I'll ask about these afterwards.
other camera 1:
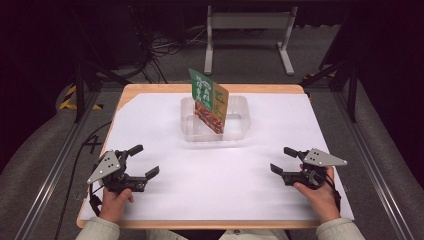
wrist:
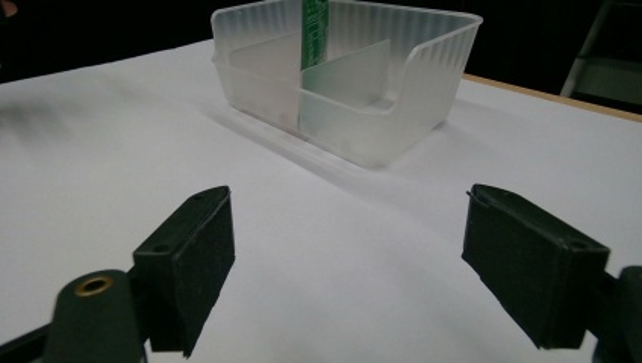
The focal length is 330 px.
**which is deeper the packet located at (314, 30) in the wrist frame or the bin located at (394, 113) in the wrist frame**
The packet

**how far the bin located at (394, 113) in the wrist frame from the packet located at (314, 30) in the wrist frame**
10.5 centimetres

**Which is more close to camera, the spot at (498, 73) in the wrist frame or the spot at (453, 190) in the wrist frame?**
The spot at (453, 190) in the wrist frame

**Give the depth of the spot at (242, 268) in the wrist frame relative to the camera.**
19.1 centimetres

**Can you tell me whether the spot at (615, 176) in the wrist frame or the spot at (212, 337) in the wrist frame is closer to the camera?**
The spot at (212, 337) in the wrist frame

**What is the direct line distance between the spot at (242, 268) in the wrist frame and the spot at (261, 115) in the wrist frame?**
18.2 centimetres

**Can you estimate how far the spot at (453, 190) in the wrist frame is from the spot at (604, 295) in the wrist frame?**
18.5 centimetres

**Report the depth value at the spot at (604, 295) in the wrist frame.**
6.2 centimetres

